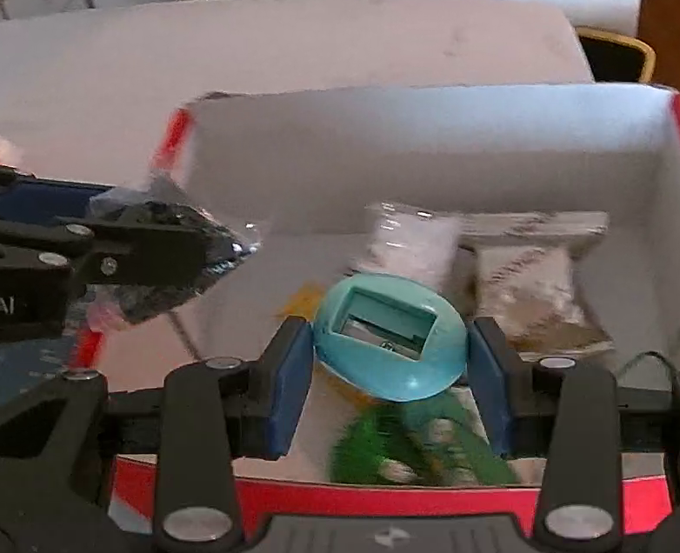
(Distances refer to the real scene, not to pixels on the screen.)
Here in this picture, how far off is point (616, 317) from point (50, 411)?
1.082ft

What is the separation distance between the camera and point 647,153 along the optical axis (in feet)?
1.114

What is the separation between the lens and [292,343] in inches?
4.71

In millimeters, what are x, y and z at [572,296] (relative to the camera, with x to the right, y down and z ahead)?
(120, 13, 324)

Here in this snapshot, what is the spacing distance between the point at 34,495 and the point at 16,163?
51.7 centimetres

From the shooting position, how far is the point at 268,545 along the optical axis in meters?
0.058

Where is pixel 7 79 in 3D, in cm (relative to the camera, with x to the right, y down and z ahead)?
(-37.5, -20.4, 63.3)

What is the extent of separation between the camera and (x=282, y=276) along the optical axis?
1.336 feet

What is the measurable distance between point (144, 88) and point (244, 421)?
541 mm

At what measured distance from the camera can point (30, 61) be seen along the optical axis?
64.9 cm

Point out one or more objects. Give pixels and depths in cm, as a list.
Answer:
- red-rimmed white cardboard box (430,154): 36.4 cm

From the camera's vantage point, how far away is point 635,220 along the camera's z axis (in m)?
0.378

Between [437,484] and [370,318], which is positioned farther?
[437,484]

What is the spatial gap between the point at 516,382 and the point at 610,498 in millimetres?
42

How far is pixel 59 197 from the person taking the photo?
20.5cm

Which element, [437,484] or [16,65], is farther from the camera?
[16,65]

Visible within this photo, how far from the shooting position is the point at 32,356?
396 millimetres

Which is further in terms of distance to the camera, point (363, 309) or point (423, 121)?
point (423, 121)
